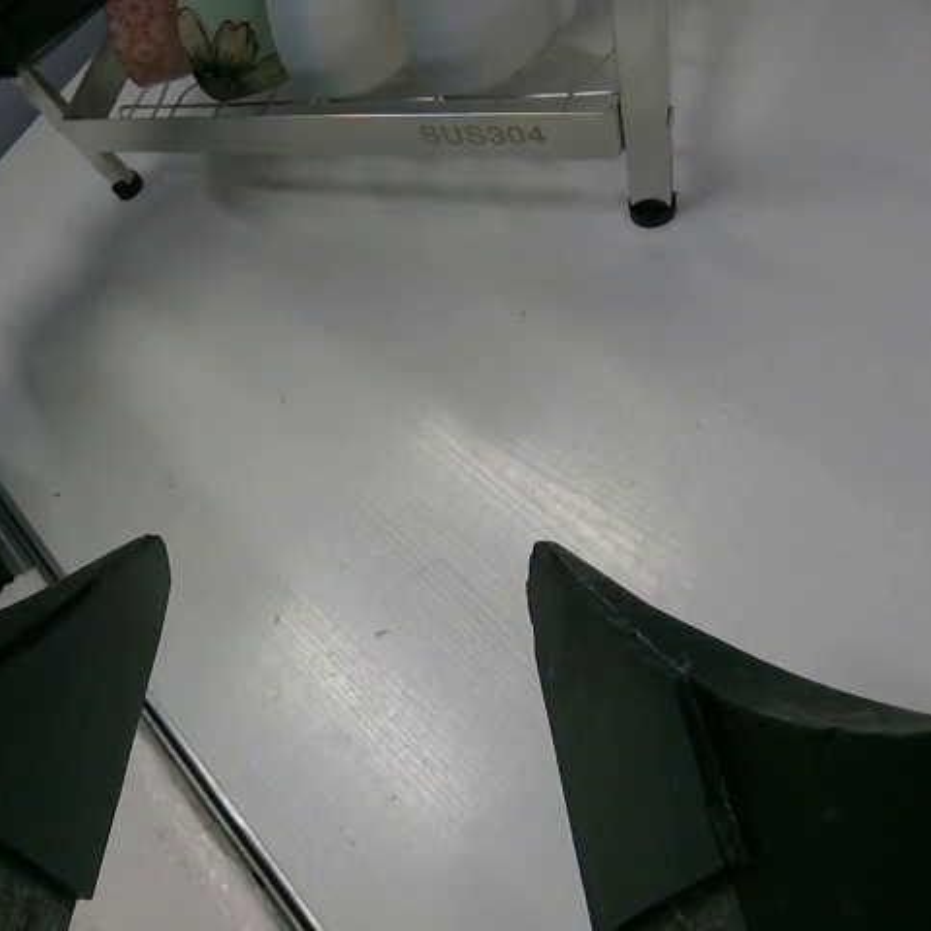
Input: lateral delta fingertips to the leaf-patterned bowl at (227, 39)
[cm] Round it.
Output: 8 to the left
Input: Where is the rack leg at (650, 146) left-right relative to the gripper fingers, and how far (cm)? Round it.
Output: 13 to the right
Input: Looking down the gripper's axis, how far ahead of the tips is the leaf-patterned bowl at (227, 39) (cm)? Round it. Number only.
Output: 36
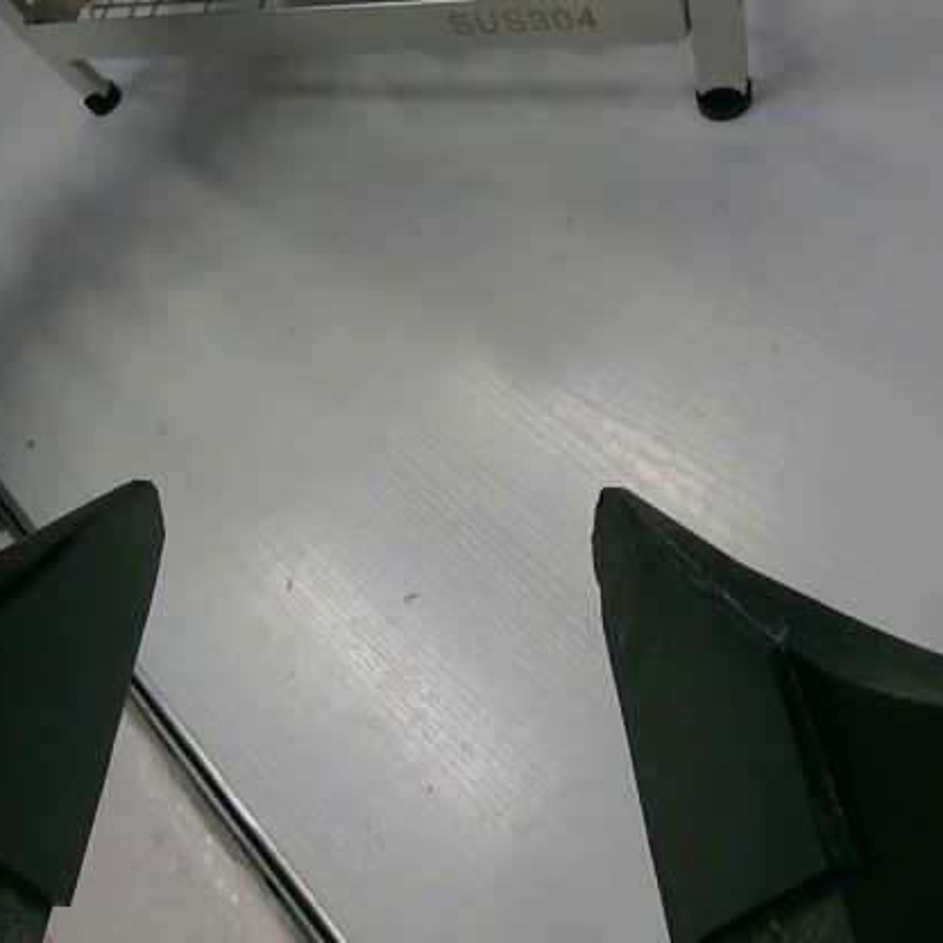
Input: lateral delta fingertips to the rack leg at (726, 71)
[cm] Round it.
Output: 14 to the right
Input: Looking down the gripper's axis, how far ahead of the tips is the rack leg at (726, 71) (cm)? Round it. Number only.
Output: 26
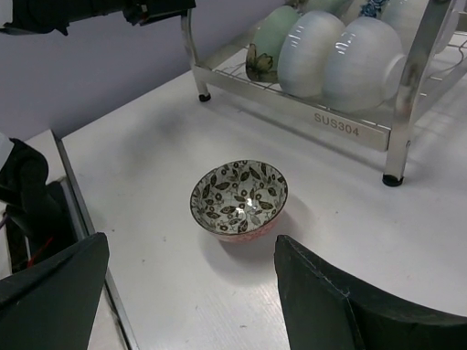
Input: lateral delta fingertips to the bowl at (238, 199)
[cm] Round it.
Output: 5 to the right
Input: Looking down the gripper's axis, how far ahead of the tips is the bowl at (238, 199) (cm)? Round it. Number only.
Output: 22
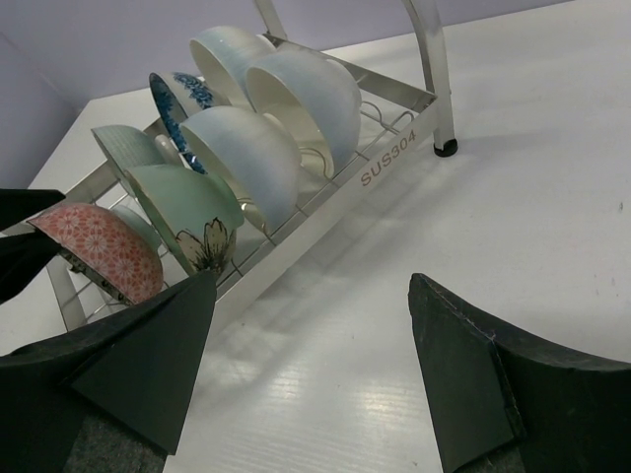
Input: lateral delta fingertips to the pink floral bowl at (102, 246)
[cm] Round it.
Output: 15 to the left
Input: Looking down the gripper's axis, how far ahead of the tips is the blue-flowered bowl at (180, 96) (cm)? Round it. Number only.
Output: 27
